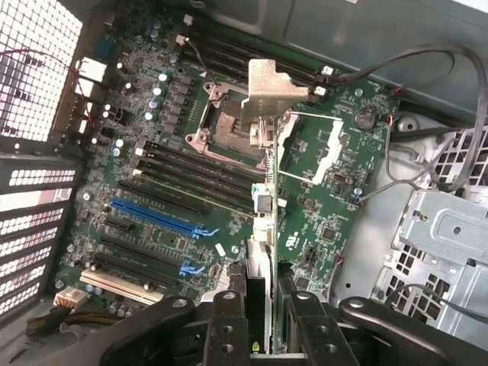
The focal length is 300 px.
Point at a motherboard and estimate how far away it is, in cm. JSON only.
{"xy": [168, 206], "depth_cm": 31.1}
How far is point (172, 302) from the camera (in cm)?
10.2
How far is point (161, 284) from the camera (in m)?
0.315
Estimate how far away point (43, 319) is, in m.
0.257
